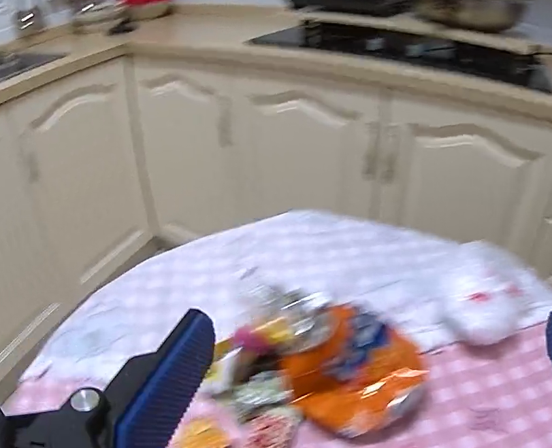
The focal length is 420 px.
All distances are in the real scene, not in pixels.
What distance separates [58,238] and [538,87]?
4.371ft

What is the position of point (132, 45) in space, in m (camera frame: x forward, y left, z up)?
(1.145, 0.462, 0.518)

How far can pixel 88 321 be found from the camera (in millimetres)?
386

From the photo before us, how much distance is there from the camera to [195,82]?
109.1cm

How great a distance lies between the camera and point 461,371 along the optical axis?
12.56 inches

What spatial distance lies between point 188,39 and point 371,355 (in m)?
1.08

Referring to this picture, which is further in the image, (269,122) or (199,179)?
(199,179)

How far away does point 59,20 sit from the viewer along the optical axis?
141.5cm

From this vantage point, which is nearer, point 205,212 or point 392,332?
point 392,332

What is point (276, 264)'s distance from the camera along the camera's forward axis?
1.473 feet

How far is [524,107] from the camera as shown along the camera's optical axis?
2.290ft

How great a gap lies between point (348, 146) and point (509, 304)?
0.68m

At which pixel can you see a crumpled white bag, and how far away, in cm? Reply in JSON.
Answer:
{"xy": [478, 307], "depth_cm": 32.9}

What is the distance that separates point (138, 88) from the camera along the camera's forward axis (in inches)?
47.75

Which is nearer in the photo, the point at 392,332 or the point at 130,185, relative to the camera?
the point at 392,332

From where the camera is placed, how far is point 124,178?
1331 millimetres

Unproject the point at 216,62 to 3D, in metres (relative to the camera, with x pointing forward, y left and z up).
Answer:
(1.025, 0.168, 0.407)

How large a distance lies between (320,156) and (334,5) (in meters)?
0.39

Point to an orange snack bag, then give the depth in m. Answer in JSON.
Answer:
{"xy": [358, 375], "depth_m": 0.300}
